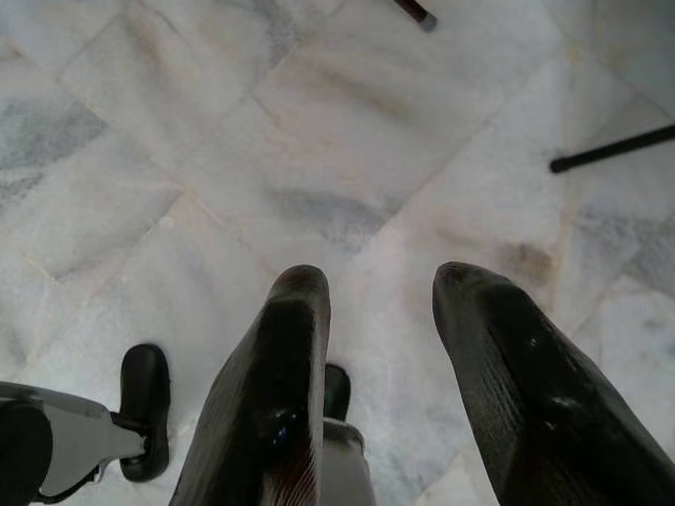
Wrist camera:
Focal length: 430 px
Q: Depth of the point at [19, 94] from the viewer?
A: about 727 mm
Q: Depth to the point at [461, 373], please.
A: about 86 mm
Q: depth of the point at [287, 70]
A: about 721 mm
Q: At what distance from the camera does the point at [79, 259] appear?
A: about 682 mm
